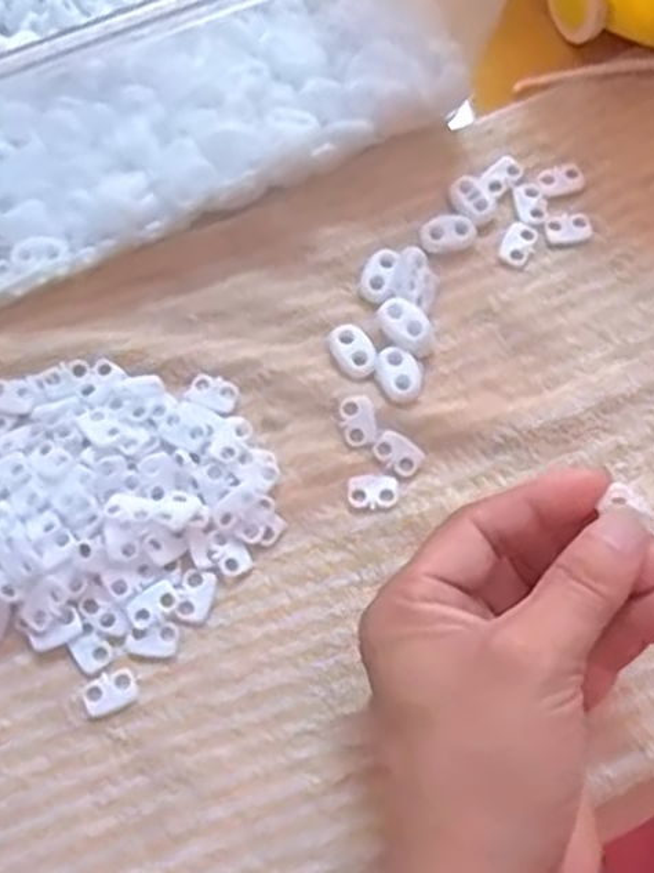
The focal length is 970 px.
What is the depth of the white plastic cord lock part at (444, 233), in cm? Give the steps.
Endpoints: (418, 233), (477, 233)
Physical size ≈ 2.3 cm
Size in the image = 477 − 418 = 59 px
Distance from the camera = focal length × physical size ÷ size in the image = 970 × 2.3 ÷ 59 = 37.8 cm
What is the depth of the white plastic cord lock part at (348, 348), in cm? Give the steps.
Endpoints: (338, 325), (369, 377)
Physical size ≈ 2.3 cm
Size in the image = √((369 − 338)² + (377 − 325)²) = 61 px
Distance from the camera = focal length × physical size ÷ size in the image = 970 × 2.3 ÷ 61 = 36.6 cm
